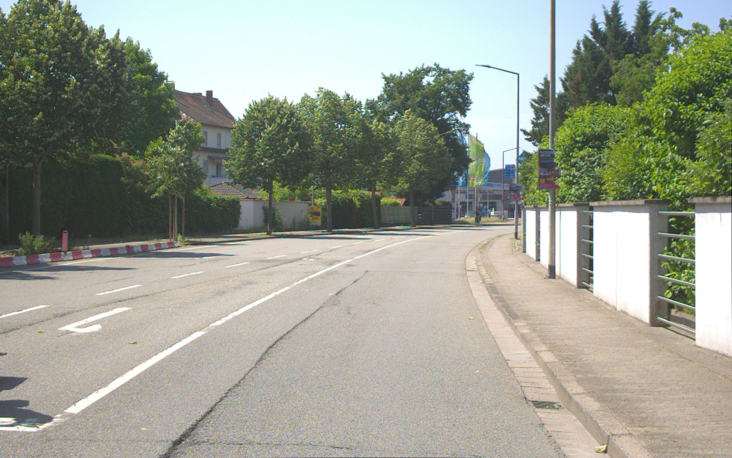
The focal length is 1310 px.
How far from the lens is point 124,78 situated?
43.7 metres

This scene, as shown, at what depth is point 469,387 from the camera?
11.8 m

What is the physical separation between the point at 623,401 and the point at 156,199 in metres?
52.7

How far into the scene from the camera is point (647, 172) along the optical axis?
60.5 feet

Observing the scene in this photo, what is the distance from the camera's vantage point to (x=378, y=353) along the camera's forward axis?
14.1 meters

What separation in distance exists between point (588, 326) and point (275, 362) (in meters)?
5.18

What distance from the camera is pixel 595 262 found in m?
24.1

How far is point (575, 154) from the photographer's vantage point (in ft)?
84.4

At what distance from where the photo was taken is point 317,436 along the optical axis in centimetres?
902

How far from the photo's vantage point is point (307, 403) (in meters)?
10.5

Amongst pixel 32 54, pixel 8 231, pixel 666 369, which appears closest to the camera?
pixel 666 369

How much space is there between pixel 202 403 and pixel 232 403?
314mm

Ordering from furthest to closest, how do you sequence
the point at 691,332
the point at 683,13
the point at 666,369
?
the point at 683,13 → the point at 691,332 → the point at 666,369

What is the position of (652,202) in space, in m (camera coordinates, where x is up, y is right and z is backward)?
(0.28, 3.68, -16.62)

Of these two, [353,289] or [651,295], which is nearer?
[651,295]

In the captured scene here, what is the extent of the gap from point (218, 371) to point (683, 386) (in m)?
4.28

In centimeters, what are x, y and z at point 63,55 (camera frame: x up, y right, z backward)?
(544, -975, -4241)

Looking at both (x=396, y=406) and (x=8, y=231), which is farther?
(x=8, y=231)

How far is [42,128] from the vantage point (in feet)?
136

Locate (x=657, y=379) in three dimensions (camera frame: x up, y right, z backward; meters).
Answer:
(-1.37, 2.61, -11.62)

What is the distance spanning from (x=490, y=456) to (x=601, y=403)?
6.94ft

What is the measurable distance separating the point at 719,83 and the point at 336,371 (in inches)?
256

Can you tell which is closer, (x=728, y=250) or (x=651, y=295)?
(x=728, y=250)
